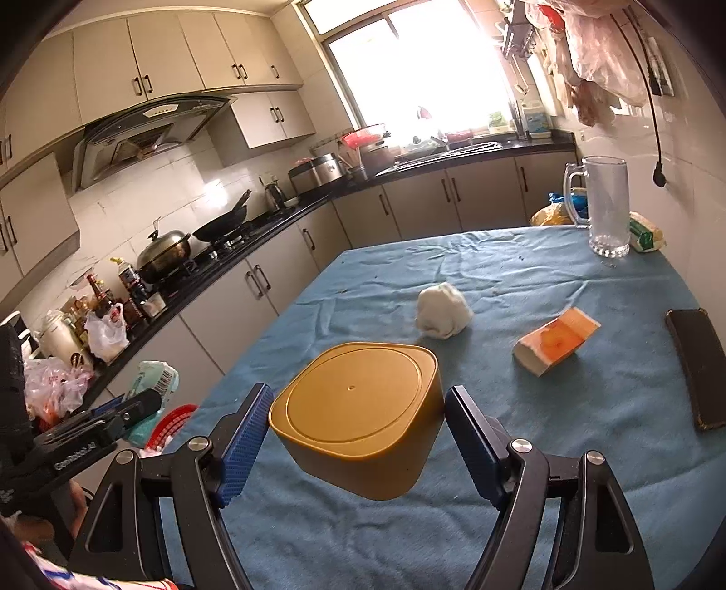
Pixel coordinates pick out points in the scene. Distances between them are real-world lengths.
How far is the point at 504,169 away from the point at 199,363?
5.242 ft

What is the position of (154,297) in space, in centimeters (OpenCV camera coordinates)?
(-73.5, -5.8, 81.1)

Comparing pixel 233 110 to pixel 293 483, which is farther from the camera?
pixel 233 110

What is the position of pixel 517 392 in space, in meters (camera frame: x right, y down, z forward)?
(0.147, 0.073, 0.219)

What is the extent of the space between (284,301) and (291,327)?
2.890ft

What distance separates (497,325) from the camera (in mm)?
297

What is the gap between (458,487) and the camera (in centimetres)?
17.1

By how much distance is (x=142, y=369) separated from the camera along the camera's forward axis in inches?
7.33

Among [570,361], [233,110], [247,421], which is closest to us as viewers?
[247,421]

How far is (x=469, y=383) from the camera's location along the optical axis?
0.822ft

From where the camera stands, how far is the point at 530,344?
22.9cm

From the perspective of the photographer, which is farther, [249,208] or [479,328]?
[249,208]

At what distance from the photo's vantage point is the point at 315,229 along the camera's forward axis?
150.9cm

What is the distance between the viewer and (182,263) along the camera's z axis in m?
1.064

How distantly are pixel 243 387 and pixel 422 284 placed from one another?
0.318 meters

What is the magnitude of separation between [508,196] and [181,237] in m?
1.581

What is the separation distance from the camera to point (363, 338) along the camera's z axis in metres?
0.376

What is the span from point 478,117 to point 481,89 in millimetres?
215

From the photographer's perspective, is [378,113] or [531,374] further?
[378,113]

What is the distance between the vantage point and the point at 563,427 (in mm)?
169

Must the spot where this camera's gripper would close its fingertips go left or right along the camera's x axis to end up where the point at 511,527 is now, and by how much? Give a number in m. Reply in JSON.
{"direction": "right", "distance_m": 0.035}

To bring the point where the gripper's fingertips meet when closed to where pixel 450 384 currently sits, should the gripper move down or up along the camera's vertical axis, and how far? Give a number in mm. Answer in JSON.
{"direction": "down", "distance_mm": 34}

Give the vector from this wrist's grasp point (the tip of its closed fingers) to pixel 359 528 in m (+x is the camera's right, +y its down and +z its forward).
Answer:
(0.000, 0.130, 0.039)

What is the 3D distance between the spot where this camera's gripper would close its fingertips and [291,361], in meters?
0.281

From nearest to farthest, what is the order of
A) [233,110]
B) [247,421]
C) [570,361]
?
[247,421], [570,361], [233,110]

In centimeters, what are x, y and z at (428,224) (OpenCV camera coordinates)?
(39.3, -49.8, 147.0)

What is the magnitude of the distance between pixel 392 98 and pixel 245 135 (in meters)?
1.066
